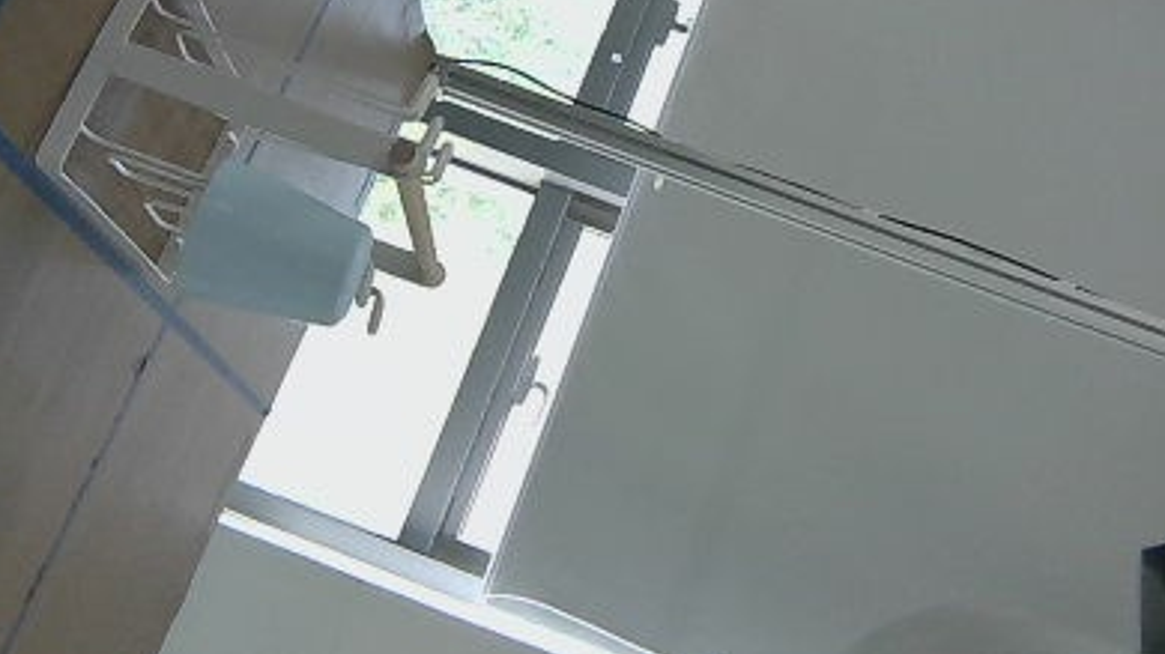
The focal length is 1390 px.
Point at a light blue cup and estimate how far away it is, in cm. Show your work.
Pixel: (270, 249)
Opposite edges: (193, 220), (362, 281)
Size in pixels = √((362 - 193)² + (281 - 220)²) = 180 px
Physical size ≈ 9.2 cm
Depth = focal length × physical size / size in pixels = 1390 × 9.2 / 180 = 71.0 cm
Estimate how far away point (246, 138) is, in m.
0.975
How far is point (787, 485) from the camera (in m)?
2.484
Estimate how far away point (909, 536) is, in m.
2.472
